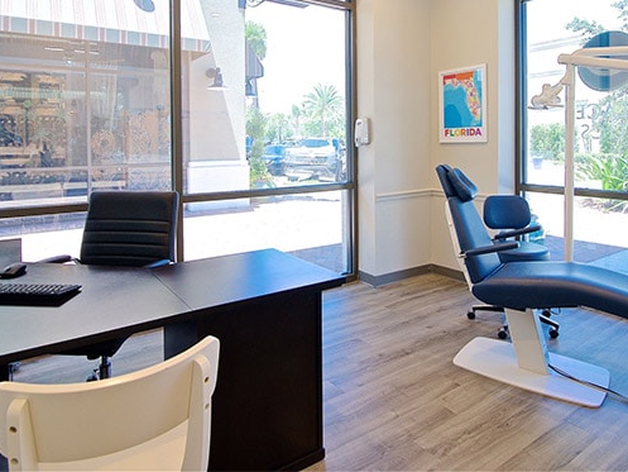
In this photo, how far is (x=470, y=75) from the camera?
172 inches

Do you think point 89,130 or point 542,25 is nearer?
point 89,130

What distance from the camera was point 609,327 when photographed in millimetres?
3551

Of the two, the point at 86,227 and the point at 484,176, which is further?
the point at 484,176

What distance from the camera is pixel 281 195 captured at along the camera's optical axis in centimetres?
436

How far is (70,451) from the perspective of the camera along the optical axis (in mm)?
1064

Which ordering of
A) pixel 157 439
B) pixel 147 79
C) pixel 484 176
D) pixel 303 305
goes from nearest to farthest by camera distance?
pixel 157 439 < pixel 303 305 < pixel 147 79 < pixel 484 176

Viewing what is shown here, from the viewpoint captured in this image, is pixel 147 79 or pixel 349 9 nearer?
pixel 147 79

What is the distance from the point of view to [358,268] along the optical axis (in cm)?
486

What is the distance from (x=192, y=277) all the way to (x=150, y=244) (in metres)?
0.86

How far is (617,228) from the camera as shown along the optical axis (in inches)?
151

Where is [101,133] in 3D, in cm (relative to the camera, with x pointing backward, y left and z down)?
(-345, 134, -65)

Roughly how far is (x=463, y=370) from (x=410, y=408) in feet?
1.73

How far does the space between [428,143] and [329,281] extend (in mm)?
3170

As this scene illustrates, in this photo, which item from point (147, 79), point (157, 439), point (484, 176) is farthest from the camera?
point (484, 176)

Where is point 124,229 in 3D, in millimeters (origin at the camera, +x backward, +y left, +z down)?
(-2898, 1006, -34)

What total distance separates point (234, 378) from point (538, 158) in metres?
3.35

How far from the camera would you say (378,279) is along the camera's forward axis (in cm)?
468

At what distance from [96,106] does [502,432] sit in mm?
2944

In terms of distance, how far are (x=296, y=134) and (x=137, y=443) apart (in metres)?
3.52

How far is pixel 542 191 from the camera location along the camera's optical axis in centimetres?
426

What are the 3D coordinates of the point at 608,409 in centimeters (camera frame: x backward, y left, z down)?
(-248, -137, 81)

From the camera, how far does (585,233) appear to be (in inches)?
159
